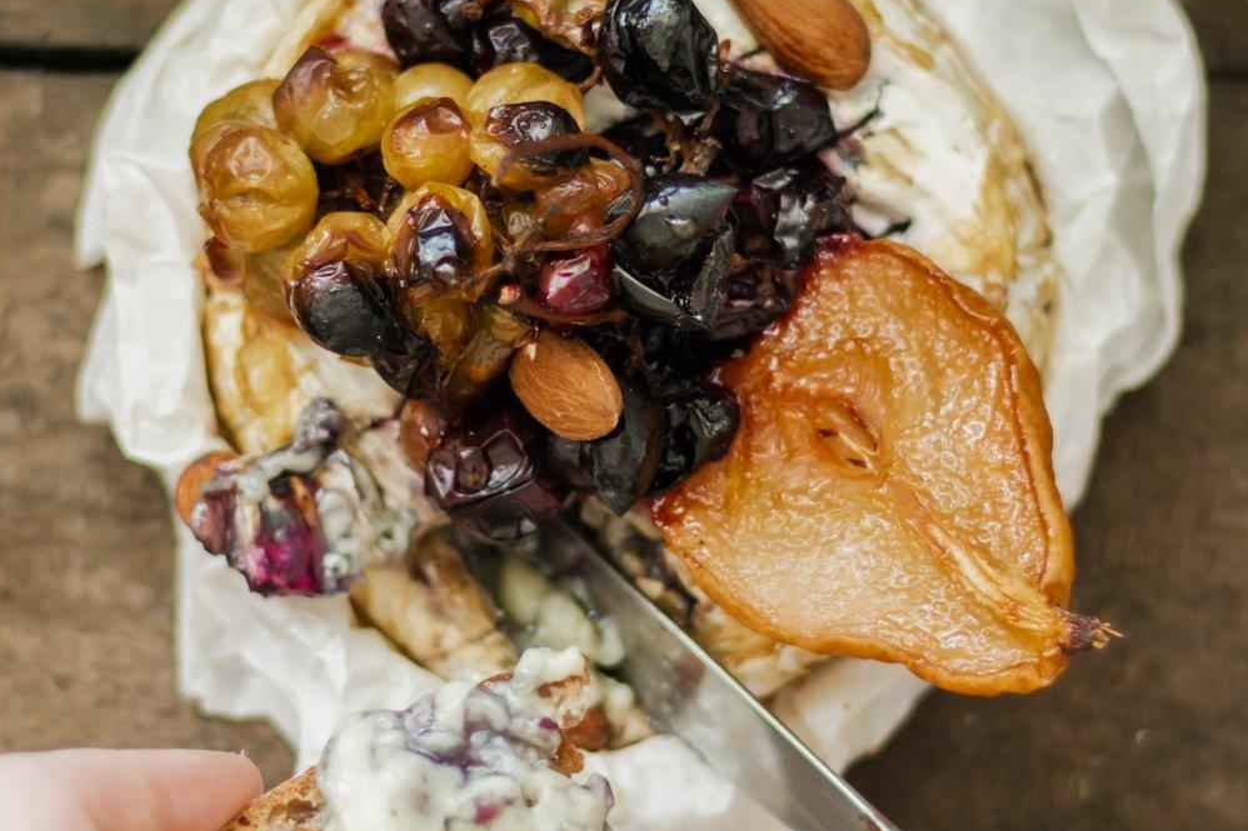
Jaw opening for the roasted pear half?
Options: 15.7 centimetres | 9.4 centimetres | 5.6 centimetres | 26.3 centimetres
5.6 centimetres
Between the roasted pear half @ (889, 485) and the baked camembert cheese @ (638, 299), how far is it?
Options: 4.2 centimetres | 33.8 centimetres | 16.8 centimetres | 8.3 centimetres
4.2 centimetres
